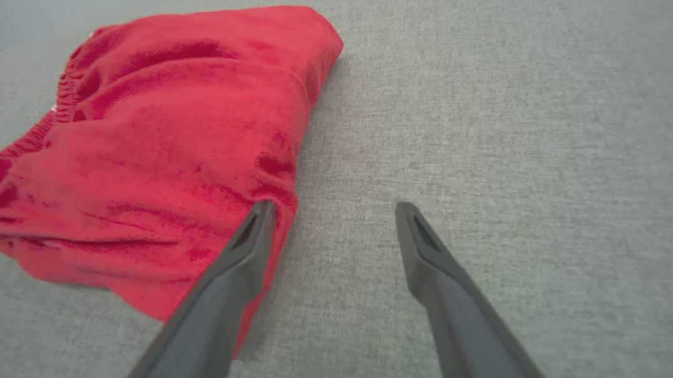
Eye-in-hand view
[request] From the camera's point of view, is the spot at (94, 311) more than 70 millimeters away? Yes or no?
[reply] Yes.
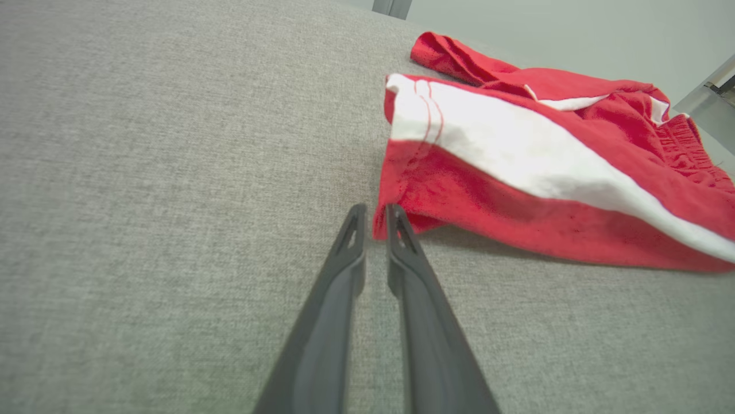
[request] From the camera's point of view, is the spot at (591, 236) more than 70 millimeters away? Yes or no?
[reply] Yes.
